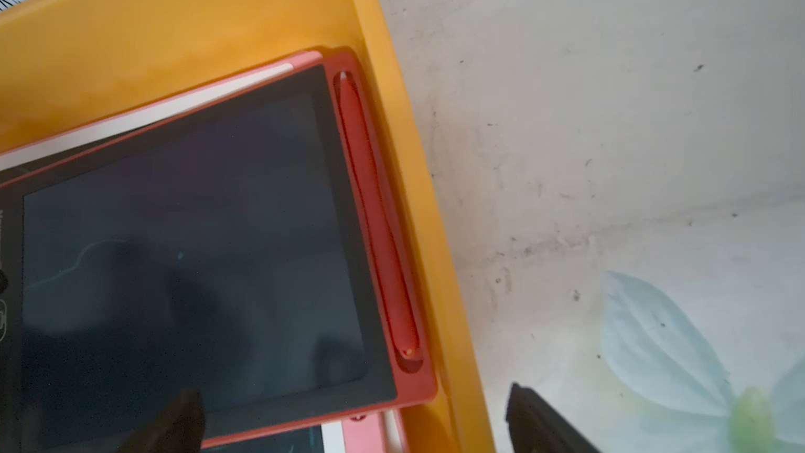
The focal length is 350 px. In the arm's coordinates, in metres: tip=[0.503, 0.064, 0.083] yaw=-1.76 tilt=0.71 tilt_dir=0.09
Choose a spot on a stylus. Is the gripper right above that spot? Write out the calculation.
Stylus: pixel (352, 112)
Where the gripper would land: (383, 368)
Offset right in the image ≈ -0.013 m
Offset up in the image ≈ 0.098 m
Image right, in the arm's axes = (cos(yaw), sin(yaw)) = (cos(-1.76), sin(-1.76)) = (-0.188, -0.982)
Image up, in the arm's axes = (-sin(yaw), cos(yaw)) = (0.982, -0.188)
Move = offset right * image right + offset up * image up = -0.013 * (-0.188, -0.982) + 0.098 * (0.982, -0.188) = (0.099, -0.006) m
New position = tip + move = (0.503, 0.064) + (0.099, -0.006) = (0.602, 0.058) m
Distance to move = sqrt(0.099^2 + (-0.006)^2) = 0.099 m
Lined up (within 0.02 m)? 0.099 >= 0.02, so no
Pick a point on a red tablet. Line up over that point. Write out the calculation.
Red tablet: pixel (202, 256)
Where the gripper would land: (383, 368)
Offset right in the image ≈ -0.085 m
Offset up in the image ≈ 0.041 m
Image right, in the arm's axes = (cos(yaw), sin(yaw)) = (cos(-1.76), sin(-1.76)) = (-0.188, -0.982)
Image up, in the arm's axes = (-sin(yaw), cos(yaw)) = (0.982, -0.188)
Move = offset right * image right + offset up * image up = -0.085 * (-0.188, -0.982) + 0.041 * (0.982, -0.188) = (0.056, 0.076) m
New position = tip + move = (0.503, 0.064) + (0.056, 0.076) = (0.559, 0.140) m
Distance to move = sqrt(0.056^2 + 0.076^2) = 0.094 m
Lined up to begin with (within 0.02 m)? 0.094 >= 0.02, so no
